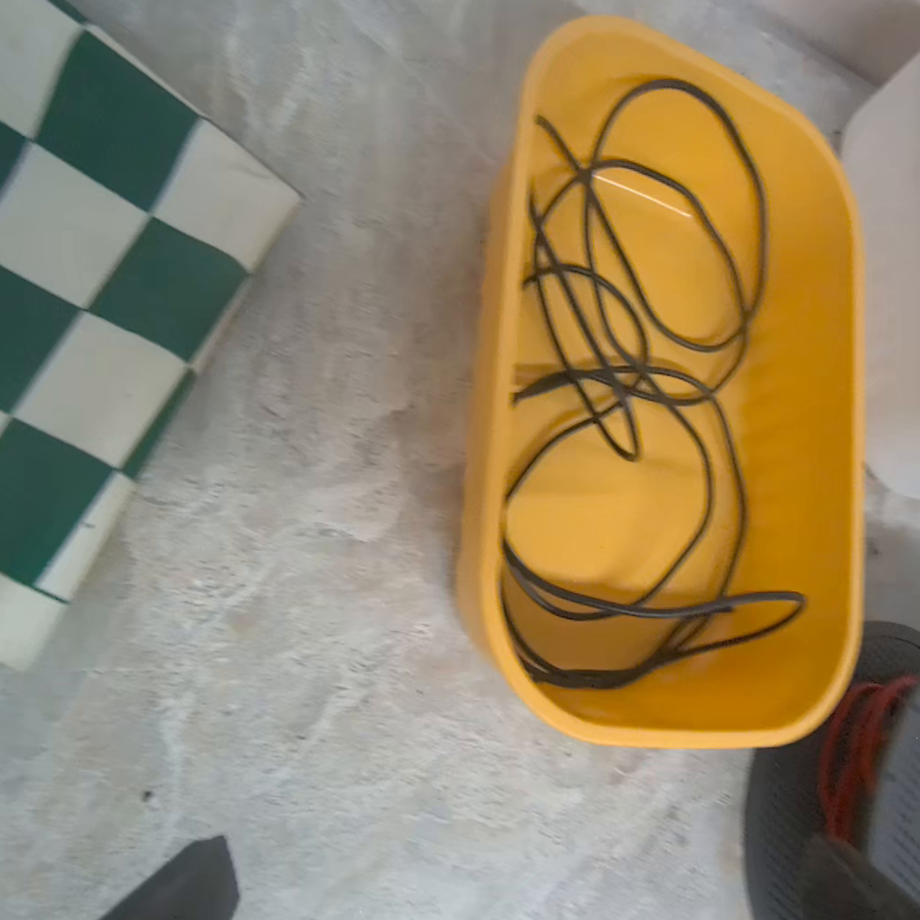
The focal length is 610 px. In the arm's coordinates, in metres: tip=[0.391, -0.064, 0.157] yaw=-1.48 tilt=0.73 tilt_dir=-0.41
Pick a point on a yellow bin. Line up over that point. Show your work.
Yellow bin: pixel (605, 517)
Where the gripper would land: (353, 727)
Error right in the image: about 0.106 m
Error up in the image: about 0.079 m
Image right, in the arm's axes = (cos(yaw), sin(yaw)) = (cos(-1.48), sin(-1.48)) = (0.091, -0.996)
Image up, in the arm's axes = (-sin(yaw), cos(yaw)) = (0.996, 0.091)
Move = error right * image right + error up * image up = 0.106 * (0.091, -0.996) + 0.079 * (0.996, 0.091) = (0.088, -0.098) m
Target = tip + move = (0.391, -0.064) + (0.088, -0.098) = (0.479, -0.162) m
Distance to move = sqrt(0.088^2 + (-0.098)^2) = 0.132 m
Already lined up (within 0.02 m)? 0.132 >= 0.02, so no
